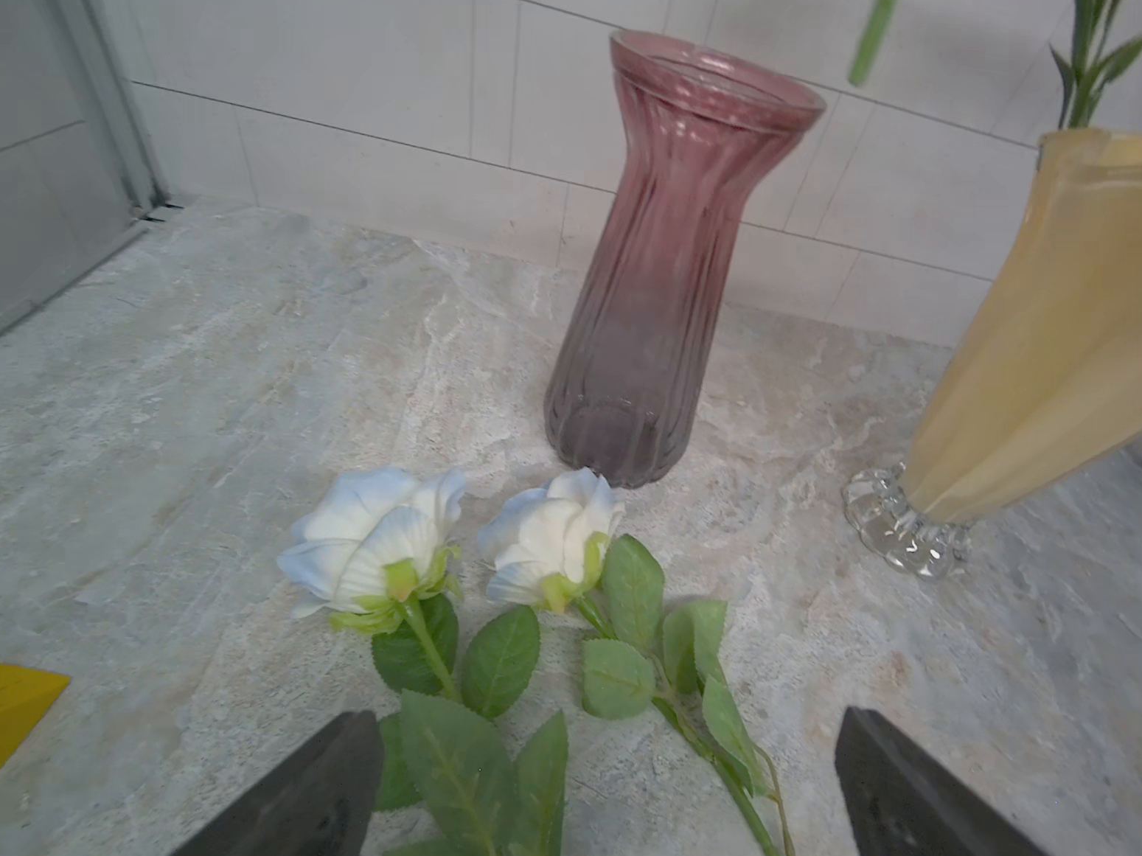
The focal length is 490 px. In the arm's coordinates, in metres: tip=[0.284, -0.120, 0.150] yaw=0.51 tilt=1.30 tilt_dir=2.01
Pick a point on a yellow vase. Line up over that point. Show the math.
Yellow vase: at (1118, 326)
Where the gripper would land: below the picture
Error right in the picture ≈ 0.217 m
Error up in the picture ≈ 0.152 m
Picture right, in the arm's axes = (cos(yaw), sin(yaw)) = (cos(0.51), sin(0.51)) = (0.873, 0.488)
Picture up, in the arm's axes = (-sin(yaw), cos(yaw)) = (-0.488, 0.873)
Move = error right * picture right + error up * picture up = 0.217 * (0.873, 0.488) + 0.152 * (-0.488, 0.873) = (0.115, 0.239) m
Target = tip + move = (0.284, -0.120) + (0.115, 0.239) = (0.399, 0.119) m
Distance to move = sqrt(0.115^2 + 0.239^2) = 0.265 m
Already lined up (within 0.02 m)? 0.265 >= 0.02, so no
